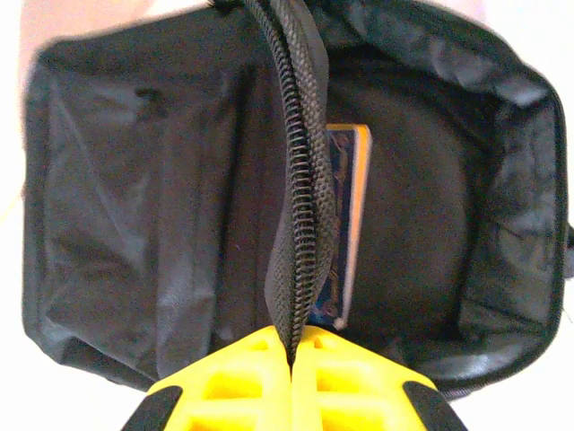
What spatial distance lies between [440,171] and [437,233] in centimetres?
4.0

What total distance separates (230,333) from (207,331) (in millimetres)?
17

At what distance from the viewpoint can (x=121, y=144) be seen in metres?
0.28

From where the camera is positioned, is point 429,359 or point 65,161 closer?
point 429,359

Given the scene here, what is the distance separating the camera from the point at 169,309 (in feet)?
0.88

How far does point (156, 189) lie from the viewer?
0.27 metres

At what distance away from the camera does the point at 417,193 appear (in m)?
0.23

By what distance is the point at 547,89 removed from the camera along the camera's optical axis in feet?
0.62

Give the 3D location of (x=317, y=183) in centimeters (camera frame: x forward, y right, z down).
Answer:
(8.1, 0.7, -0.7)

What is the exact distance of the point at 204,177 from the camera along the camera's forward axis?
0.26m

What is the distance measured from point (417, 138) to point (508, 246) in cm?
8.6

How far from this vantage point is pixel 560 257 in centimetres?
18.5

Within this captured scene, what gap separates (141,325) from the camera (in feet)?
0.92

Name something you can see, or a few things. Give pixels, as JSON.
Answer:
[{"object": "orange-edged book", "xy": [350, 224]}]

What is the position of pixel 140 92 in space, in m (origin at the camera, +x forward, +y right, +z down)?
(0.274, -0.115, -0.095)

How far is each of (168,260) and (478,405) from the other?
0.25 m
